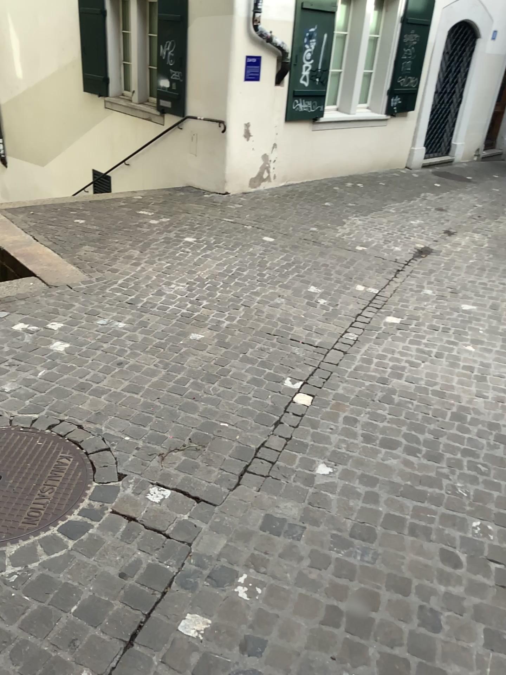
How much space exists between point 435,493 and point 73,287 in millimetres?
3053

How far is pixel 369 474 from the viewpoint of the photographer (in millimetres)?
2514

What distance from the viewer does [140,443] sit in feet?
8.44

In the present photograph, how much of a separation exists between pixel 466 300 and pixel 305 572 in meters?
3.34

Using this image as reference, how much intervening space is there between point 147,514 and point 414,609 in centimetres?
101

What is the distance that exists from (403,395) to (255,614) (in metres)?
1.76

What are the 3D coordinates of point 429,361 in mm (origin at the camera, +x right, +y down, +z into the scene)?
(1162, 203, 3656)

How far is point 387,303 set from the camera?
4.56 meters

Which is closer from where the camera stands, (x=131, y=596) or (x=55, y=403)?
(x=131, y=596)

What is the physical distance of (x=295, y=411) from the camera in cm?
300

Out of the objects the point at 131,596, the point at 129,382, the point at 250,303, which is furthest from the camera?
the point at 250,303

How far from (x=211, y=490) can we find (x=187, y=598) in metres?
0.56

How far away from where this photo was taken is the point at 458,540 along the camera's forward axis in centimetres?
216

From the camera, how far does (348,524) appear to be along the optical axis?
220 cm

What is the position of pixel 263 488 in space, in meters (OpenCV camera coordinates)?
(0.05, 0.67, 2.39)

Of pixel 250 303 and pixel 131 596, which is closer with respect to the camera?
pixel 131 596

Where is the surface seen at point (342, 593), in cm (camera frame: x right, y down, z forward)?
(30, 88, 188)

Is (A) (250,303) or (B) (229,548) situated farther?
(A) (250,303)

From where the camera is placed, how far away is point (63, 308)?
12.9 ft

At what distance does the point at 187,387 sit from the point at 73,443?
0.75m

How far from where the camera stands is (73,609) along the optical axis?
1723 millimetres

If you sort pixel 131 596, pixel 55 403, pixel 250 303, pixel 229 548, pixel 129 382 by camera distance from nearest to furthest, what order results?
pixel 131 596
pixel 229 548
pixel 55 403
pixel 129 382
pixel 250 303

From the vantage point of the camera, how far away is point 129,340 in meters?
3.54
